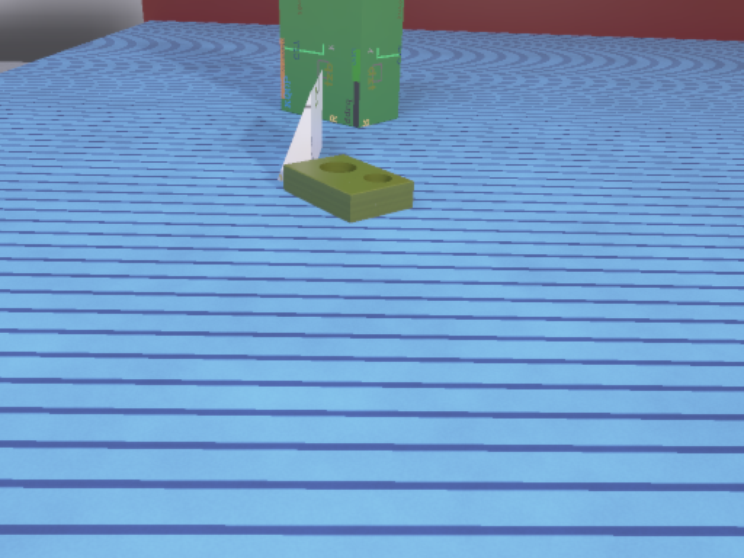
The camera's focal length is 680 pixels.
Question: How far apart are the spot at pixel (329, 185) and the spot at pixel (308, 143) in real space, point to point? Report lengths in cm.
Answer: 6

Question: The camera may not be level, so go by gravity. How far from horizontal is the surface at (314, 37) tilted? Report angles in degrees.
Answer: 90

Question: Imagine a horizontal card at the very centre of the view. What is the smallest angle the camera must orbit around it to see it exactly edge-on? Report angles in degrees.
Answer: 25

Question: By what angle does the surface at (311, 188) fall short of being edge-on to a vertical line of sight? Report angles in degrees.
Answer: 1

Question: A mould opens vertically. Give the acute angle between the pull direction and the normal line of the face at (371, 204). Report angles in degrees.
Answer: 90

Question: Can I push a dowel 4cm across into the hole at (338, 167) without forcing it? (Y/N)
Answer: N.

